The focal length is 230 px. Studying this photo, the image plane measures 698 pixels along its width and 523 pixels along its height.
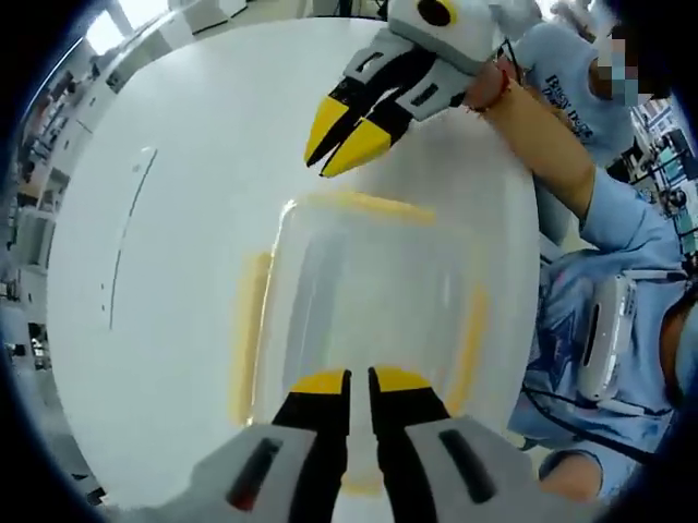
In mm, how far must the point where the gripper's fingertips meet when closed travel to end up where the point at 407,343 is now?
94

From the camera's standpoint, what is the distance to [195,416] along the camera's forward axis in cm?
17.4

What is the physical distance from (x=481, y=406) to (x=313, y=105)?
0.41m

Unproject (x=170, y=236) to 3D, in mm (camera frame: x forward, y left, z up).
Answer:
(212, 222, 28)

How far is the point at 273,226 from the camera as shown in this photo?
0.22m

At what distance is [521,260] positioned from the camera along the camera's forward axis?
0.22 metres

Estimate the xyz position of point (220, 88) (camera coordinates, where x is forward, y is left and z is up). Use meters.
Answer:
(0.259, 0.227, 0.292)

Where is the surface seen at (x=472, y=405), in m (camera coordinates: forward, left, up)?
(0.187, -0.127, -0.156)

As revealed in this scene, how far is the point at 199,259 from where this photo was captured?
20.8 cm

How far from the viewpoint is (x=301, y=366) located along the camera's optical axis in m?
0.19

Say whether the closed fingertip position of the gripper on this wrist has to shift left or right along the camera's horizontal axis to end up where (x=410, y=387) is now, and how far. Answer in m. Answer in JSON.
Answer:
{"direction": "right", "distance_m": 0.025}

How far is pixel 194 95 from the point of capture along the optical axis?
25.9 cm

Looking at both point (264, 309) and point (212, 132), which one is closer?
point (264, 309)

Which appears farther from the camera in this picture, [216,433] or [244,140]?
[244,140]

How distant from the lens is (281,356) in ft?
0.64

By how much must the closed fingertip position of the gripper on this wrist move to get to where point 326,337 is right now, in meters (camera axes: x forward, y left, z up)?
(0.074, 0.023, -0.019)

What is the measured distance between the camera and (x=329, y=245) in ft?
0.70

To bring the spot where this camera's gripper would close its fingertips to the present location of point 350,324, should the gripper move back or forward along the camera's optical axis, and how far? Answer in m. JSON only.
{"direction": "forward", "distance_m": 0.077}

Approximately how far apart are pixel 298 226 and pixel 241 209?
0.07 m

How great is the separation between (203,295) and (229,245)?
6.1 centimetres

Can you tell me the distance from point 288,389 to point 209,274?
141 mm

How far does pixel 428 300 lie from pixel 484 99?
0.696ft

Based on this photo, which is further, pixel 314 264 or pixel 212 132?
pixel 212 132

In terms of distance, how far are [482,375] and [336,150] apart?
24.7 centimetres

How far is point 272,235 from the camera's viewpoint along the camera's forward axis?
21.4 cm
